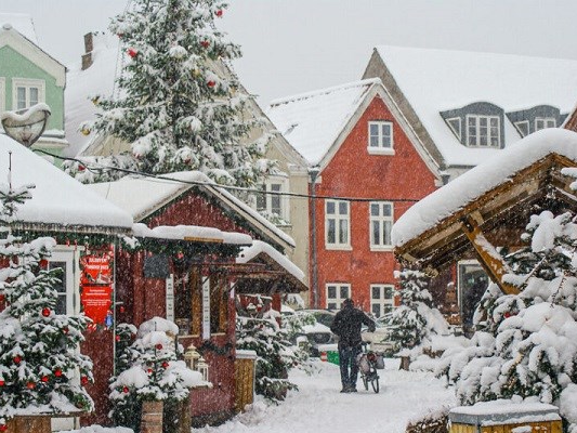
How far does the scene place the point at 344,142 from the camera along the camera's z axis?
43.7 meters

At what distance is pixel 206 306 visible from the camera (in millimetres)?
19415

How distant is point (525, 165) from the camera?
10.8 metres

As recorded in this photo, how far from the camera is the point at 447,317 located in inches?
1349

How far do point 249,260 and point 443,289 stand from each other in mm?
22042

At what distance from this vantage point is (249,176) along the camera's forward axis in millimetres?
26730

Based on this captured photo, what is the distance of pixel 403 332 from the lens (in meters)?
31.5

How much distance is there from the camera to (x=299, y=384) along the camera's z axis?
26095 millimetres

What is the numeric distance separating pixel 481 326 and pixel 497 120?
3670cm

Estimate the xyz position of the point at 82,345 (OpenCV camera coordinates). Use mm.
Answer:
(-2956, 1859, 16704)

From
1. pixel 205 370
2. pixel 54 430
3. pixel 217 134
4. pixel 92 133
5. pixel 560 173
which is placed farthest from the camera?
pixel 92 133

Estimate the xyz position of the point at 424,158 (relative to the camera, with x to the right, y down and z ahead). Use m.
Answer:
(5.27, -2.24, 44.97)

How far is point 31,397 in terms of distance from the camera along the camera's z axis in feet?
42.6

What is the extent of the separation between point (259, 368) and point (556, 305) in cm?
1275

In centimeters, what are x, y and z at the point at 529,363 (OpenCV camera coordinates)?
(202, 123, 973)

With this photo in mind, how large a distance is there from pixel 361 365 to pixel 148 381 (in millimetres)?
8539

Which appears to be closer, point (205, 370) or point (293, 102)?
point (205, 370)

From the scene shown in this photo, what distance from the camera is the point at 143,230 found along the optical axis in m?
17.7

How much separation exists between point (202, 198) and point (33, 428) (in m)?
7.14

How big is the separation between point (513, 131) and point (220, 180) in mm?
24899

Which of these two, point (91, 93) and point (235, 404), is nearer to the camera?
point (235, 404)

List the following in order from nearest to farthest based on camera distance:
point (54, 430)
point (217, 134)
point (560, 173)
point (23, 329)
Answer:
1. point (560, 173)
2. point (23, 329)
3. point (54, 430)
4. point (217, 134)

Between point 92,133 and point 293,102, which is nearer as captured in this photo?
point 92,133
